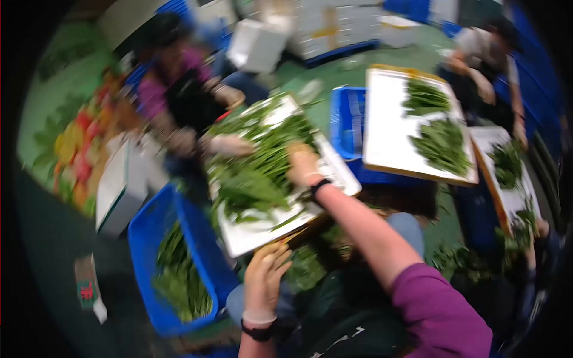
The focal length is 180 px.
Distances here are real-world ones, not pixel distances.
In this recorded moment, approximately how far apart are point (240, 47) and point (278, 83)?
59.2 cm

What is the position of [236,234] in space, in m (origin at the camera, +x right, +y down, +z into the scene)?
(-0.187, 0.189, 0.547)

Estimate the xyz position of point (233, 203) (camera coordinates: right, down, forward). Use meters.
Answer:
(-0.207, 0.094, 0.592)

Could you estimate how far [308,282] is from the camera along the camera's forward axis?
728 millimetres

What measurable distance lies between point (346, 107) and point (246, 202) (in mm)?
584

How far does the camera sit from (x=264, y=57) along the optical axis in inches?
56.77

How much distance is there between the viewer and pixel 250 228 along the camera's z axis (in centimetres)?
56.4

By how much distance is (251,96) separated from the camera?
1275mm

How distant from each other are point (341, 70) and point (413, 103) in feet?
3.101

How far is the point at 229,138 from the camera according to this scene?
1.917 ft

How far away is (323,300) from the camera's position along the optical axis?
18.16 inches

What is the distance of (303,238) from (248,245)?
41.3 cm

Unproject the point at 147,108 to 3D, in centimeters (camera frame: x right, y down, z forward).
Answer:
(-61.1, -27.8, 53.7)

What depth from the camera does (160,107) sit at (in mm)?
552

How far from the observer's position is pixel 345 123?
2.348 ft

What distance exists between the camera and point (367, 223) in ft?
1.134
